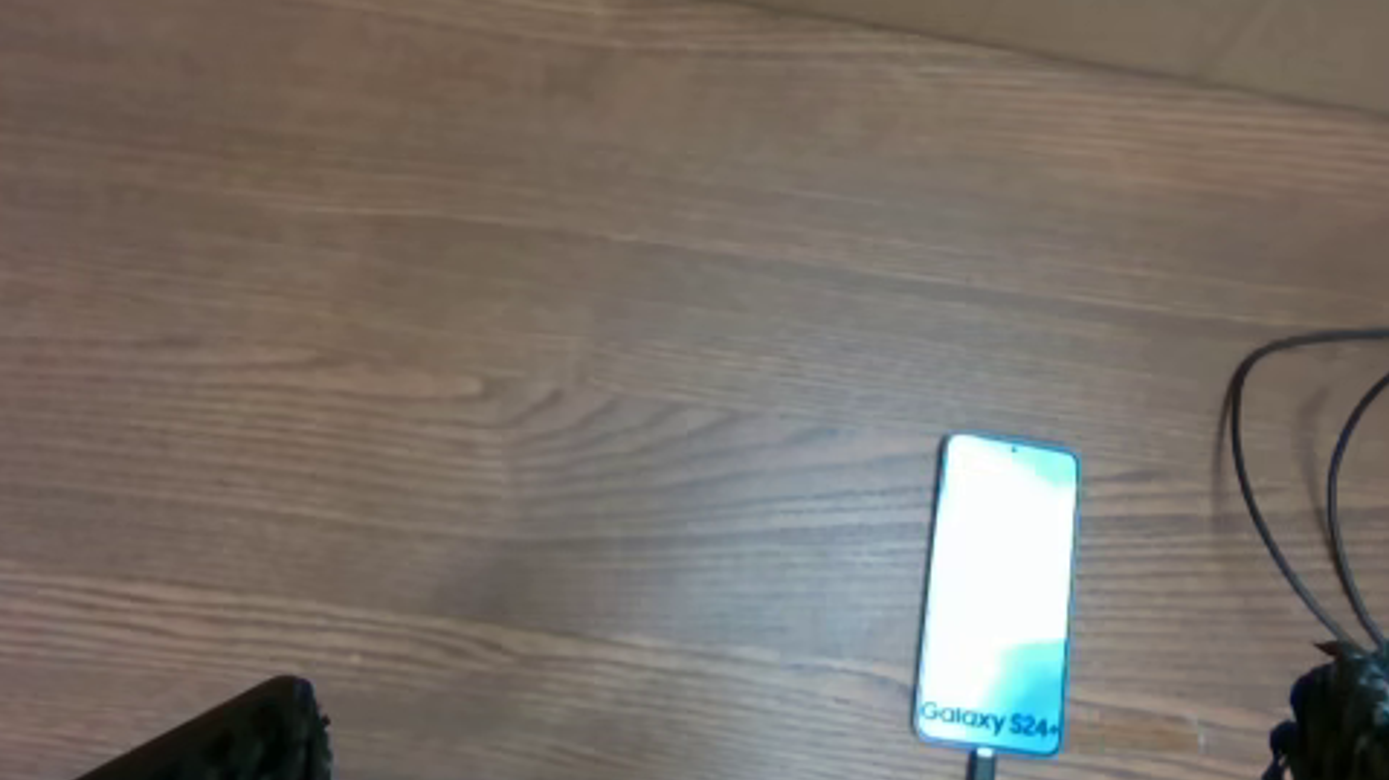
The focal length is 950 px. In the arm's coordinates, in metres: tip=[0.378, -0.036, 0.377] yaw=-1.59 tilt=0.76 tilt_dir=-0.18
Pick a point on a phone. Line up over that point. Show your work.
Phone: at (1001, 549)
Going straight down, the gripper lands at: (660, 688)
Error right in the image ~ 0.173 m
Error up in the image ~ 0.070 m
Image right, in the arm's axes = (cos(yaw), sin(yaw)) = (cos(-1.59), sin(-1.59)) = (-0.019, -1.000)
Image up, in the arm's axes = (-sin(yaw), cos(yaw)) = (1.000, -0.019)
Move = error right * image right + error up * image up = 0.173 * (-0.019, -1.000) + 0.070 * (1.000, -0.019) = (0.067, -0.174) m
Target = tip + move = (0.378, -0.036) + (0.067, -0.174) = (0.445, -0.210) m
Distance to move = sqrt(0.067**2 + (-0.174)**2) = 0.186 m
Lined up before the move (within 0.02 m)? 0.186 >= 0.02, so no
